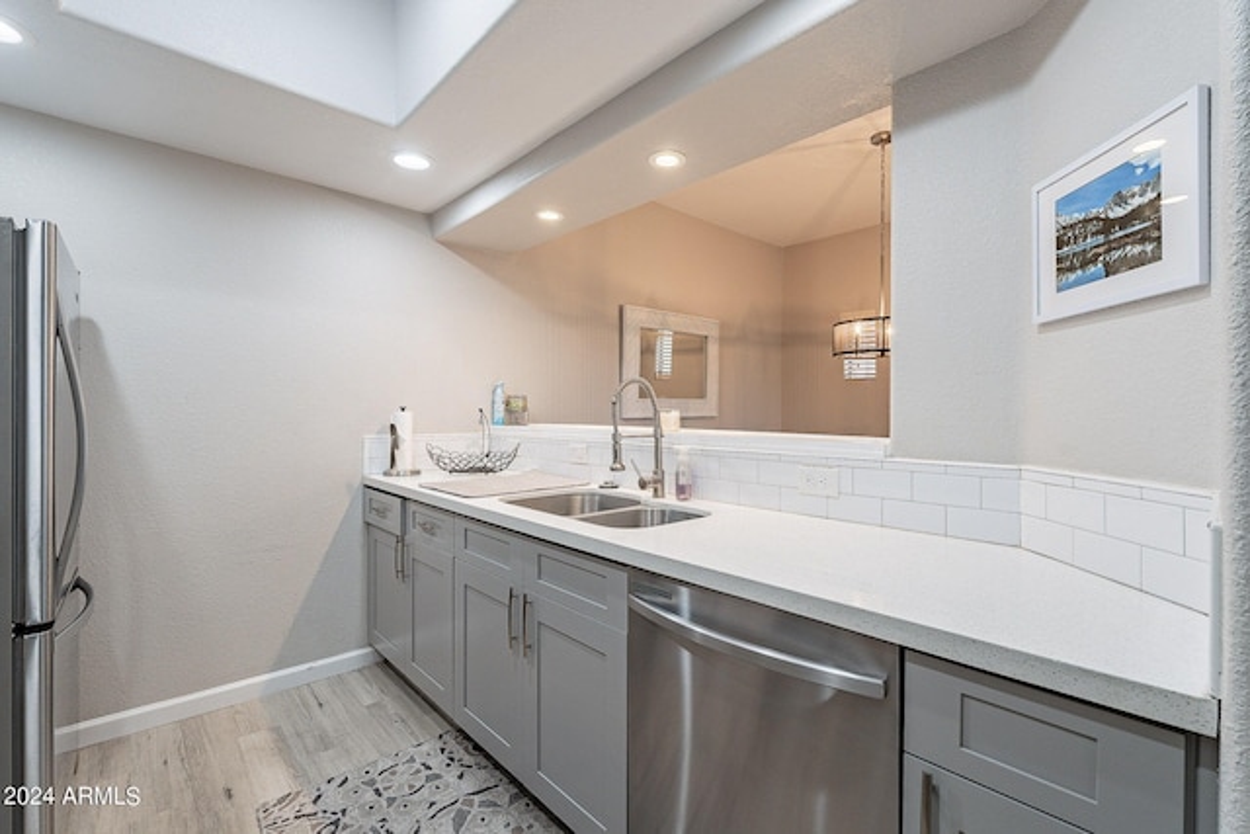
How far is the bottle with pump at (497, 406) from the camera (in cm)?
326.2
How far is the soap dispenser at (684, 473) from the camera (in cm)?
208.4
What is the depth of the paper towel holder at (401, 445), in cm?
283.0
